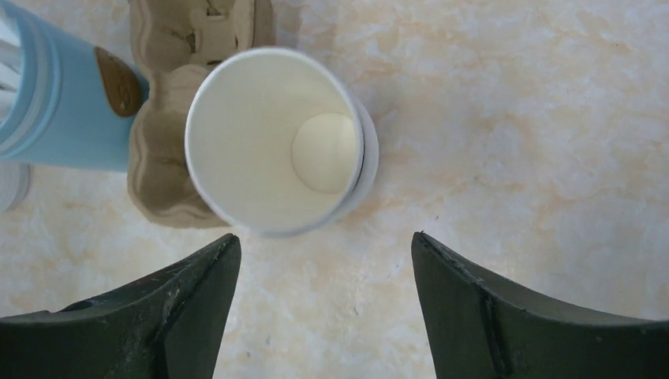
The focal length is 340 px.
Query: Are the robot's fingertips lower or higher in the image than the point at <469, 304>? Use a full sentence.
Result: The robot's fingertips are higher in the image.
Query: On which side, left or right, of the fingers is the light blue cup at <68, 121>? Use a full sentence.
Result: The light blue cup at <68, 121> lies to the gripper's left.
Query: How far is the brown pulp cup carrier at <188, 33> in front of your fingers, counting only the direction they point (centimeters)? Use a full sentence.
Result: Measured along the approach axis, the fingertips are short of the brown pulp cup carrier at <188, 33> by 22.2 cm.
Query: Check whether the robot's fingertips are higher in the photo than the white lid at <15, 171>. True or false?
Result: False.
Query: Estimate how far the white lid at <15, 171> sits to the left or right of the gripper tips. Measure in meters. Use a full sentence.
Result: The left/right gap between the gripper fingers and the white lid at <15, 171> measures 0.348 m left.
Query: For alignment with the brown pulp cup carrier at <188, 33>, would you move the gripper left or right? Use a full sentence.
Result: To line up with the brown pulp cup carrier at <188, 33>, the gripper must shift left.
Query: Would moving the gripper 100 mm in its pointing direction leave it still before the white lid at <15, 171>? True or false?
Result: True.
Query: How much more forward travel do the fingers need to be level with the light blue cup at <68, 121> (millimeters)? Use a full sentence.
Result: The forward offset of the light blue cup at <68, 121> from the gripper's fingertips along the gripper's axis is 106 mm.
